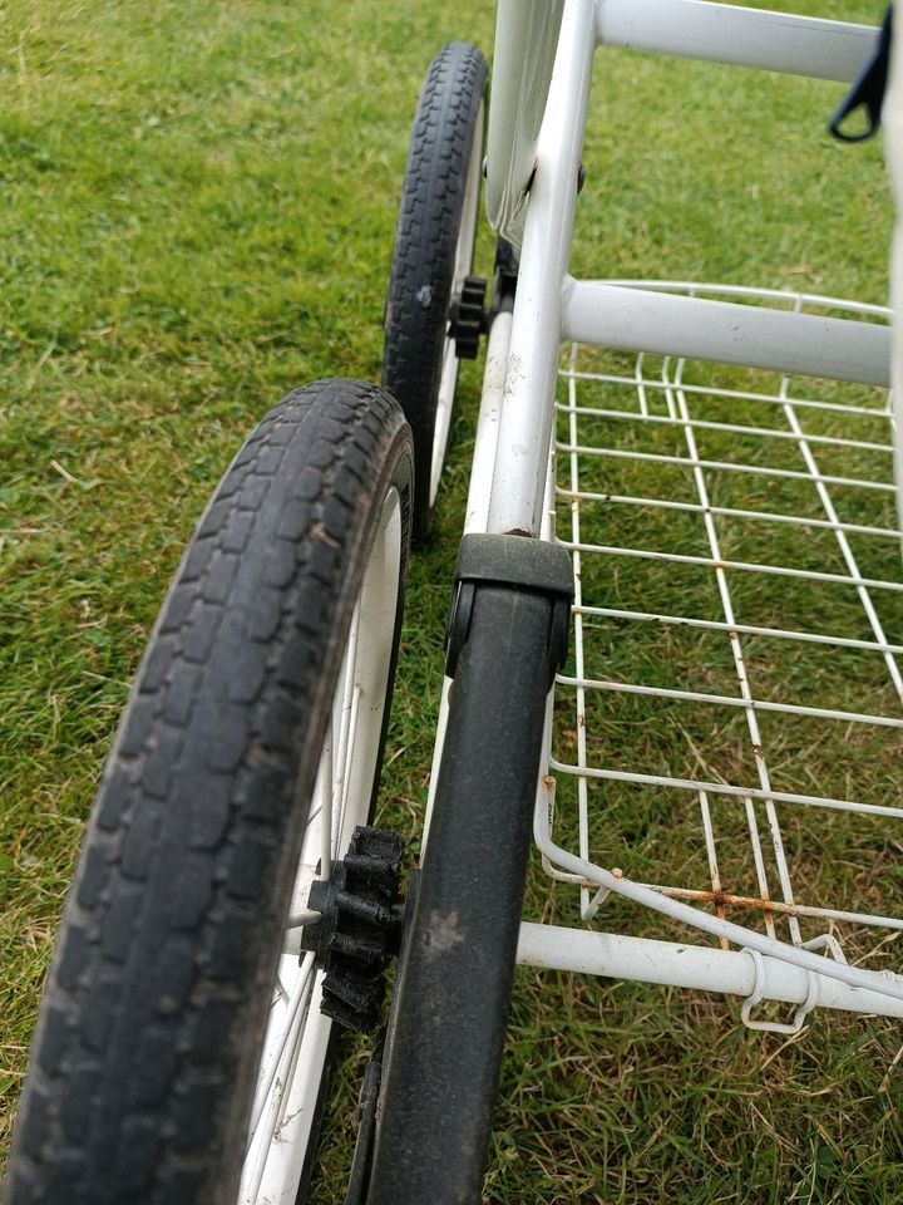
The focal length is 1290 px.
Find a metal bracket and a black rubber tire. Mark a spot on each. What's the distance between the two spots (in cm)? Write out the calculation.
Metal bracket: at (810, 990), depth ~ 44.3 cm
Black rubber tire: at (432, 246), depth ~ 64.9 cm
Offset in the image plane ~ 34.0 cm
Depth offset = 64.9 - 44.3 = 20.6 cm
Total distance = sqrt(offset in the image plane**2 + depth offset**2) = sqrt(34.0**2 + 20.6**2) = 39.8 cm
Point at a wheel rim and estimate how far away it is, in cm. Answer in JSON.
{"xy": [457, 286], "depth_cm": 78.2}
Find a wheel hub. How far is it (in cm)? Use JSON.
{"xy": [356, 926], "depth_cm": 44.4}
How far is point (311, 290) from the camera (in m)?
0.93
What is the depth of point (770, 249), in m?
1.09
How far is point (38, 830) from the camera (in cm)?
62.5
